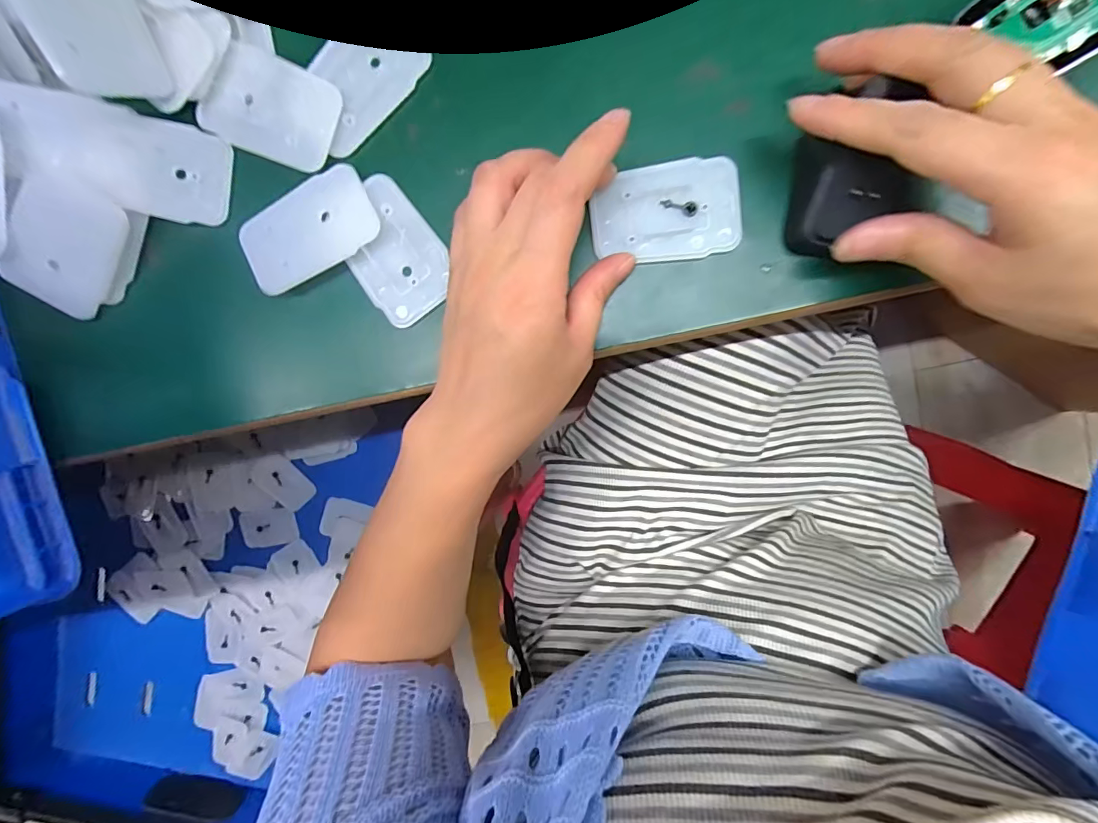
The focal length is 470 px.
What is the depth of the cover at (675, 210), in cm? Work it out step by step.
Opposite edges: (589, 210), (740, 210)
True size ≈ 7.2 cm
Size in the image = 740 - 589 = 151 px
Depth = focal length · true size / size in the image = 470 · 7.2 / 151 = 22.4 cm
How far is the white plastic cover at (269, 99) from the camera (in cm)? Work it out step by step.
Opposite edges: (213, 81), (332, 141)
True size ≈ 6.5 cm
Size in the image = √((332 - 213)² + (141 - 81)²) = 133 px
Depth = focal length · true size / size in the image = 470 · 6.5 / 133 = 23.0 cm
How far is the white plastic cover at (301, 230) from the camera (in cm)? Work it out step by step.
Opposite edges: (247, 262), (368, 197)
True size ≈ 6.8 cm
Size in the image = √((368 - 247)² + (262 - 197)²) = 137 px
Depth = focal length · true size / size in the image = 470 · 6.8 / 137 = 23.3 cm
